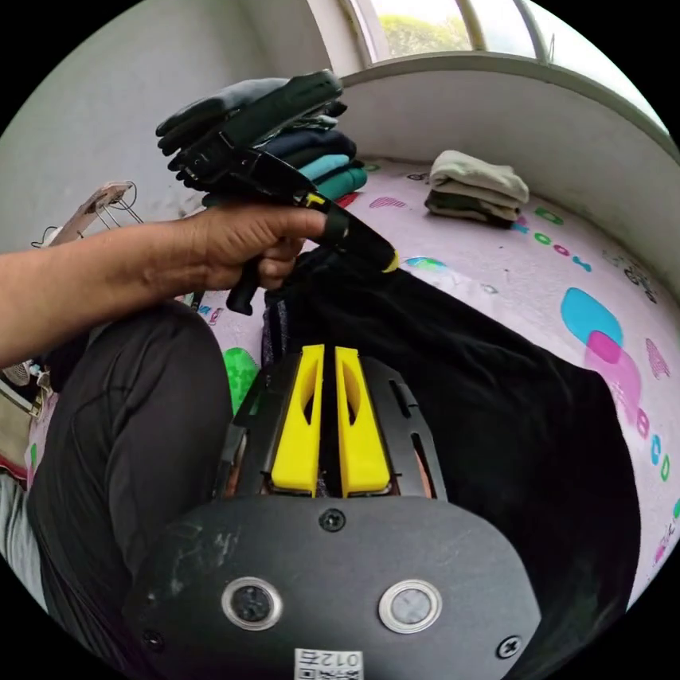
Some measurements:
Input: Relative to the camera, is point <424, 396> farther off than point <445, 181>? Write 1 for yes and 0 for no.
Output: 0
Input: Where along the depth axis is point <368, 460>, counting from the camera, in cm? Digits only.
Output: 6.4
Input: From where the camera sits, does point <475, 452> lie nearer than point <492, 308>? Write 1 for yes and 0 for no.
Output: 1
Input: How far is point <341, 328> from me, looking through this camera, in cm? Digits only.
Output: 28.8
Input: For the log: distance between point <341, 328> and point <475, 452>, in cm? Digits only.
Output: 21.4
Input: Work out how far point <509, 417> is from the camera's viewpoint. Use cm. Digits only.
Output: 20.2
